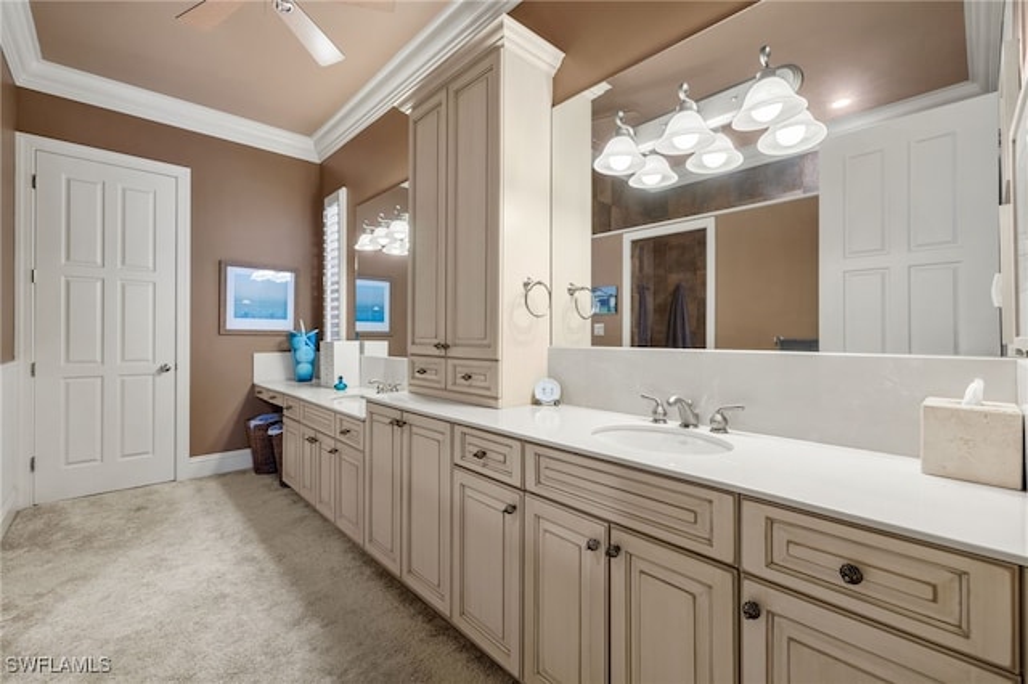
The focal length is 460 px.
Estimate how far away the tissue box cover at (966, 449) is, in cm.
98.8
